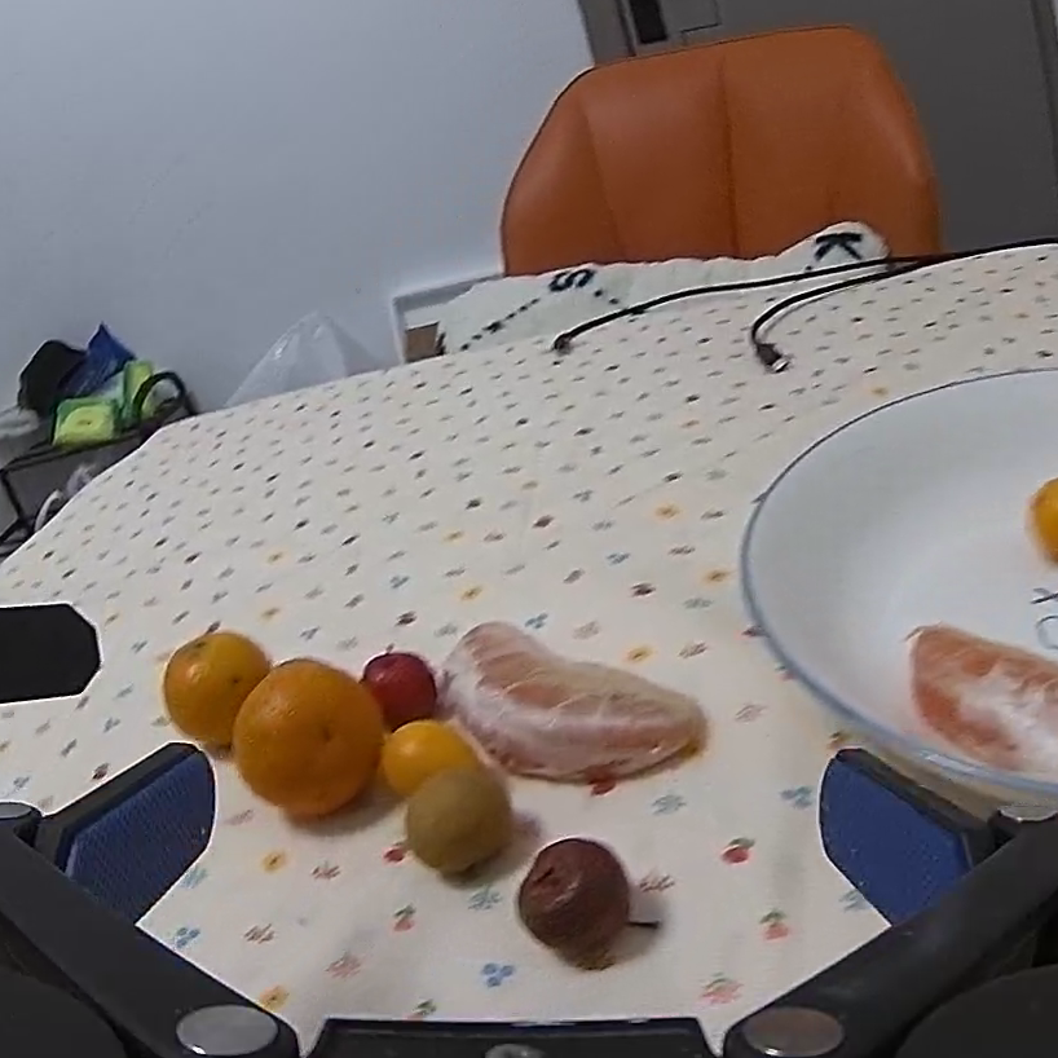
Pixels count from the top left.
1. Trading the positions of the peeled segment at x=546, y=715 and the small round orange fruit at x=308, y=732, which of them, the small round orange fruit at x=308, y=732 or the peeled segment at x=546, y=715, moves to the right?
the small round orange fruit
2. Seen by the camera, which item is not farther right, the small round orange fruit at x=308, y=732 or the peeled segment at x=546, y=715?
the small round orange fruit
